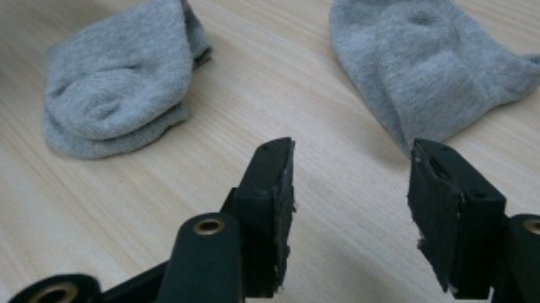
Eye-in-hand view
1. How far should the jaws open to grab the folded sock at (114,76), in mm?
About 87mm
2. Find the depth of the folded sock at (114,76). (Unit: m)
About 0.171m
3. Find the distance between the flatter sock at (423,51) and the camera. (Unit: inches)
About 5.7in
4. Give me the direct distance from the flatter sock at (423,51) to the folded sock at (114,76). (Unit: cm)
About 14.0cm
